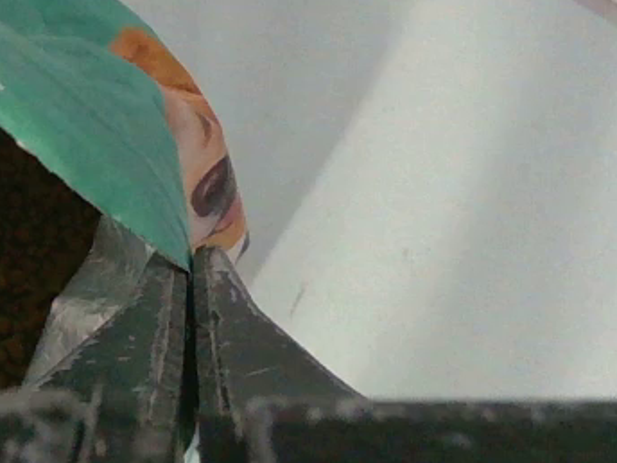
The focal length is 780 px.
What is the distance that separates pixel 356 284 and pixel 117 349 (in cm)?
44.2

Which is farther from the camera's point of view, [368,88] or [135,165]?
[368,88]

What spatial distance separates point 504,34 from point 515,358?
0.776 feet

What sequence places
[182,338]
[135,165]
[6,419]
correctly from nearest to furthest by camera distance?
[6,419]
[182,338]
[135,165]

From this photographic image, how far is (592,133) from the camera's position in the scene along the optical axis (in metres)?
0.608

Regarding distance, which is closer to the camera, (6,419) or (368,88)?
(6,419)

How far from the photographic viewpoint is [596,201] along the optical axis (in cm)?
59.9

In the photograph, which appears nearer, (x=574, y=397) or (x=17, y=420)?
(x=17, y=420)

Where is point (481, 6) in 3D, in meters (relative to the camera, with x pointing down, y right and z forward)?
(-0.171, 0.129, 0.596)

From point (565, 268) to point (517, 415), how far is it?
57.2cm

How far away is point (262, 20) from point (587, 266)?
0.290 m

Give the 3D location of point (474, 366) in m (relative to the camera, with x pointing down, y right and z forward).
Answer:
(0.089, 0.108, 0.548)

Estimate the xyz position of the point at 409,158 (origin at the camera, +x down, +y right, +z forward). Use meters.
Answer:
(-0.052, 0.069, 0.558)

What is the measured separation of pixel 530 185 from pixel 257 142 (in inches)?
8.00

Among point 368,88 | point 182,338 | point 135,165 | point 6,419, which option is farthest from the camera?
point 368,88

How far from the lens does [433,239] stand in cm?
55.3

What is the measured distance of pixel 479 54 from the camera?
0.588 metres

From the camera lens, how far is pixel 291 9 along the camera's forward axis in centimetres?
54.7

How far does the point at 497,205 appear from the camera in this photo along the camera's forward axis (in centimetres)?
57.3

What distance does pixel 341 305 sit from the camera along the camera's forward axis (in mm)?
525

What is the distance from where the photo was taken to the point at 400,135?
1.830 ft

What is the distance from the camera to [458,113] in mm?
575
